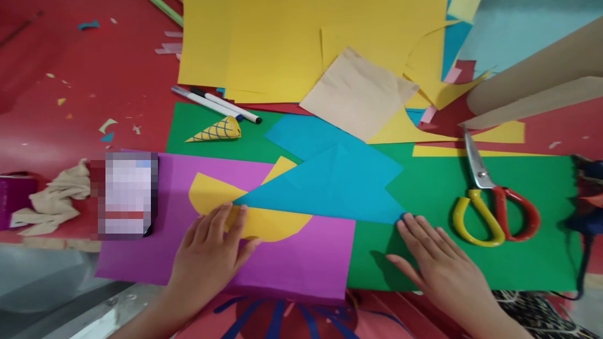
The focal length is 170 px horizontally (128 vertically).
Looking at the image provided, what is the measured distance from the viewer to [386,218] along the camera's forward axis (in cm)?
25.3

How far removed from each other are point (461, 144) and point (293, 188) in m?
0.273

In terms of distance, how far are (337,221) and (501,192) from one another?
0.803 ft

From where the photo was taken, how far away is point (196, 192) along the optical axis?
0.254 m

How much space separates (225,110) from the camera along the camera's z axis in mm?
262

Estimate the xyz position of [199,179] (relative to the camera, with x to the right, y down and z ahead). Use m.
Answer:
(-0.160, 0.022, 0.257)

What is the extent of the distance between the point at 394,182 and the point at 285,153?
17.5 cm

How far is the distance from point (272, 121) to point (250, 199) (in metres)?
0.162

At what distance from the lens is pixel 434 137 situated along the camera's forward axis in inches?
10.62

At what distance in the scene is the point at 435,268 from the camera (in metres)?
0.197

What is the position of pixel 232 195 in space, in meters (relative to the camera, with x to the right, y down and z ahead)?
(-0.106, 0.053, 0.253)

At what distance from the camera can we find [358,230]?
25.0cm

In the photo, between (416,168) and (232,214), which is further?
(416,168)

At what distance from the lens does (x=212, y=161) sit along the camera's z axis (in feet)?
0.860

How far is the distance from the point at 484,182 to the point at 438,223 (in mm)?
103

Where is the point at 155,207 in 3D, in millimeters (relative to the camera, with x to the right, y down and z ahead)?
(-227, 78, 250)

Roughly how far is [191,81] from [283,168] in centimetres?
22.3

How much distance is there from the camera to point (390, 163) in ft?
0.861

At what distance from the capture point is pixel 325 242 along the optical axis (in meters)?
0.245
